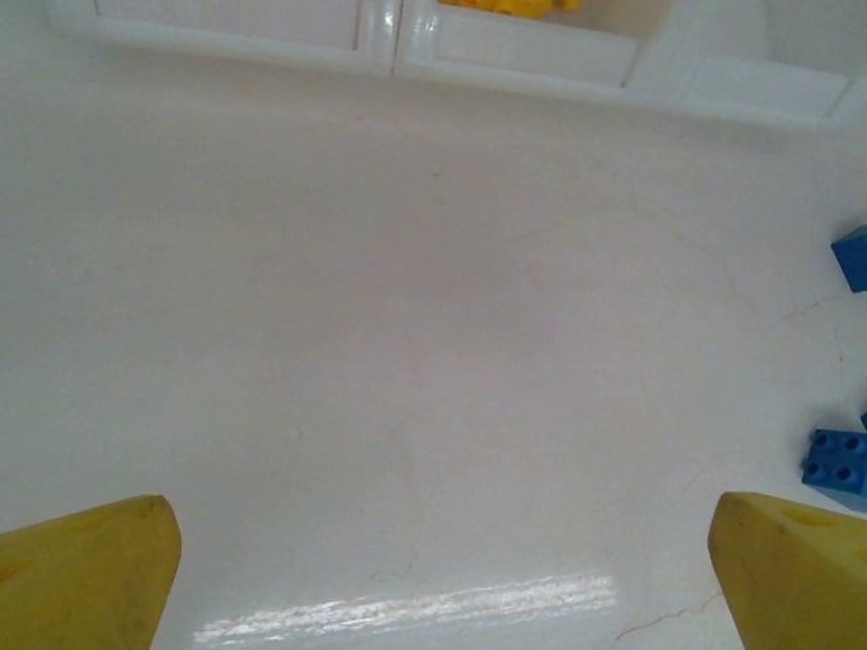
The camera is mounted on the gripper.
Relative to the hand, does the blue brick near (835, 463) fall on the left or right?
right

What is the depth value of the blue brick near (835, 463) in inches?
10.6

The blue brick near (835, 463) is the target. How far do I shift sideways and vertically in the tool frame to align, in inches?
8.0 right, then 4.3 down

